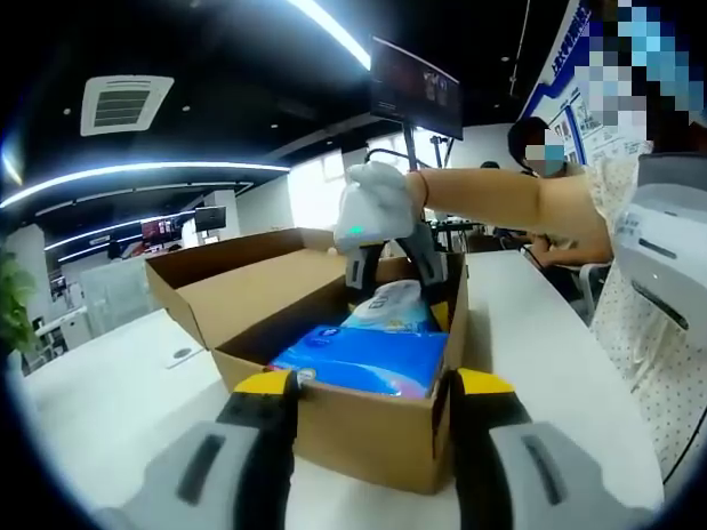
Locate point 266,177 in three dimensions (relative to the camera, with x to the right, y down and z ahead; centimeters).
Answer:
(-211.4, -209.7, 526.6)

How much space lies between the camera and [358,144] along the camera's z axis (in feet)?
15.059

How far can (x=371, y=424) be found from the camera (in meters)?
0.090

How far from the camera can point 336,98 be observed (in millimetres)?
2899

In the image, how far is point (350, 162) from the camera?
4.744 m

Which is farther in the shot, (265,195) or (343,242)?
(265,195)

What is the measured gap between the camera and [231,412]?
0.232ft

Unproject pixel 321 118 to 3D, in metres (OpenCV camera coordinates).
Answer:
(-0.569, -2.446, 3.456)

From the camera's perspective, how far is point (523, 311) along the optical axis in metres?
0.293

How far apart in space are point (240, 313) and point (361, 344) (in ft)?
0.356

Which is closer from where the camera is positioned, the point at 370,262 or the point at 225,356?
the point at 225,356

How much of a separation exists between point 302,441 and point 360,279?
0.200 metres

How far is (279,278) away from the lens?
294mm

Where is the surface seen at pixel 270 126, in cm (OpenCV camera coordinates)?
(-136.6, -221.0, 321.9)

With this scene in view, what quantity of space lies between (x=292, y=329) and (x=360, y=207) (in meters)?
0.126

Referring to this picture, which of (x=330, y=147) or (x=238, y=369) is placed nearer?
(x=238, y=369)

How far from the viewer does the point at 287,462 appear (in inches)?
2.53

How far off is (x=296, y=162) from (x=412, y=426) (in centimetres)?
572.0

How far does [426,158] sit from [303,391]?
441.8 cm

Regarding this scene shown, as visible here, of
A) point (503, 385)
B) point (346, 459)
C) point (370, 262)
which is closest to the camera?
point (503, 385)

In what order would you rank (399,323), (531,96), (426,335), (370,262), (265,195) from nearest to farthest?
(426,335)
(399,323)
(370,262)
(531,96)
(265,195)

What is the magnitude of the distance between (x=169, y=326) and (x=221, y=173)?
5035 millimetres

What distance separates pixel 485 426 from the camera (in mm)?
60
